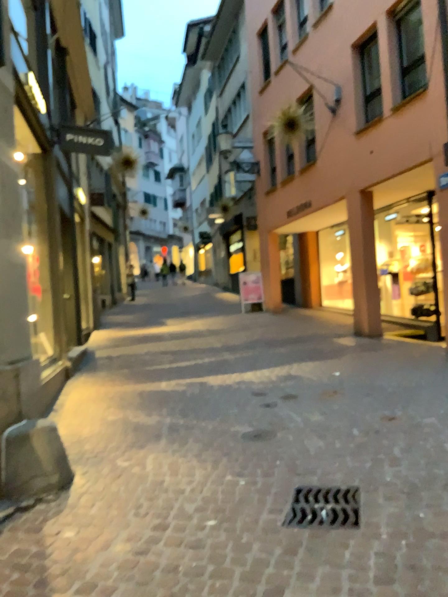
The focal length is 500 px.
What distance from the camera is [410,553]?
220cm

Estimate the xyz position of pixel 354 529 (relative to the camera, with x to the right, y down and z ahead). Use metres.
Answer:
(0.64, 1.15, 2.45)

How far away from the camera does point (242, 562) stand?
2.19 metres

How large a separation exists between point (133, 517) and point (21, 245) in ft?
6.45

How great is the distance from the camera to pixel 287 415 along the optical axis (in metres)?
4.34

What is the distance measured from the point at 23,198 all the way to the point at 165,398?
2.19 metres

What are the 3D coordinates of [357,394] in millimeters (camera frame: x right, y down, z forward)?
(1310, 999, 4930)

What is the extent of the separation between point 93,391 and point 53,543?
8.15 feet

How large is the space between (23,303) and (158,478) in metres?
1.48

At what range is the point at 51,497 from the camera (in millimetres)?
3039

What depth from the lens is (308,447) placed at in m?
3.59

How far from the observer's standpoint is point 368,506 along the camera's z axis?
2680 mm

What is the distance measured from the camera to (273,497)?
2.86m

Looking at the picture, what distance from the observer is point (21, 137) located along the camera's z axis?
12.7 feet

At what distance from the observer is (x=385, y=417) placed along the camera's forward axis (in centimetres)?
412

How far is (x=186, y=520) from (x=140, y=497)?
405 mm

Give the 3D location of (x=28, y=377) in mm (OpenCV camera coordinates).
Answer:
(-1317, 580, 3406)
